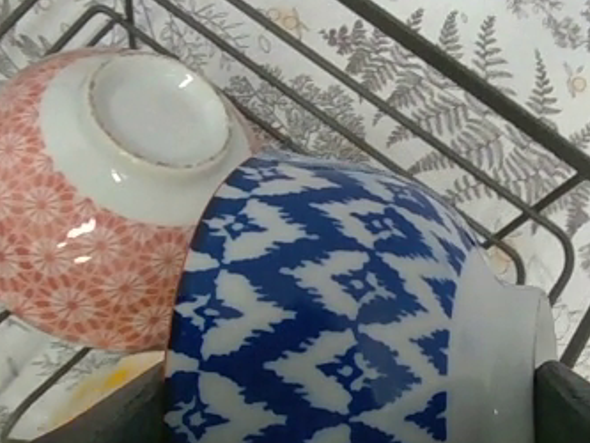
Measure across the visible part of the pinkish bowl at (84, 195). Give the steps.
True span: about 9.4 cm
Edges: (27, 320), (145, 53)
Apparent span = sqrt((145 - 27)^2 + (320 - 53)^2) = 292 px
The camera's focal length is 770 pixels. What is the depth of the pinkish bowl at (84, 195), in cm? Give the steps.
Depth = focal length * true span / apparent span = 770 * 9.4 / 292 = 24.8 cm
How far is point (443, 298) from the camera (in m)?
0.13
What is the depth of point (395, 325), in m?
0.12
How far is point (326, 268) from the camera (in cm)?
12.1
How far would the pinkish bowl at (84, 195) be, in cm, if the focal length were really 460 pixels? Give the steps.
Depth = focal length * true span / apparent span = 460 * 9.4 / 292 = 14.8 cm
